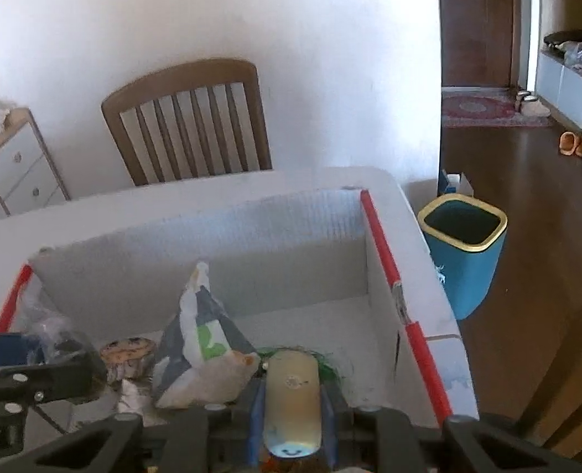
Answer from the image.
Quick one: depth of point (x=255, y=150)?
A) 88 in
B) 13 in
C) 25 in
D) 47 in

D

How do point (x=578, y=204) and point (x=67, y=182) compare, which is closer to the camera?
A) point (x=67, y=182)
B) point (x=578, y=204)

A

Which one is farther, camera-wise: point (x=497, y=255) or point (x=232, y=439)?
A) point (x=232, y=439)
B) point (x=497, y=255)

B

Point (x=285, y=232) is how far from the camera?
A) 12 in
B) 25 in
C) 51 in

A

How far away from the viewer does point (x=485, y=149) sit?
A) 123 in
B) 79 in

B

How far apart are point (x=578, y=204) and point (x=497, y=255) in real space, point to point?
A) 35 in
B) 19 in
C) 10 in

A

